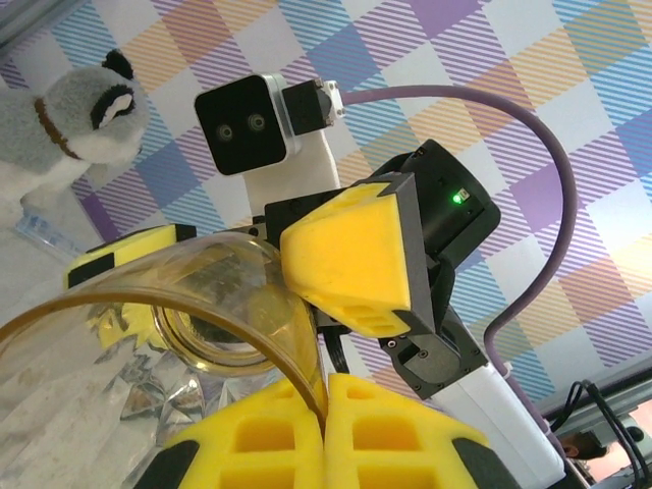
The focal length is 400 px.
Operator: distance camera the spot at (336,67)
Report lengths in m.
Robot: approx. 0.64 metres
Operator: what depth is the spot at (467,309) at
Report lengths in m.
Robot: approx. 0.68 metres
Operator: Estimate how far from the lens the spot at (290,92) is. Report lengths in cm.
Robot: approx. 18 centimetres
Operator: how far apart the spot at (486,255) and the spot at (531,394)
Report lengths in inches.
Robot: approx. 10 inches
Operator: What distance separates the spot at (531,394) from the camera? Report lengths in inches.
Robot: approx. 27 inches
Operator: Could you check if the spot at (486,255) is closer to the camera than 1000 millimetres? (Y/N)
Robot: Y
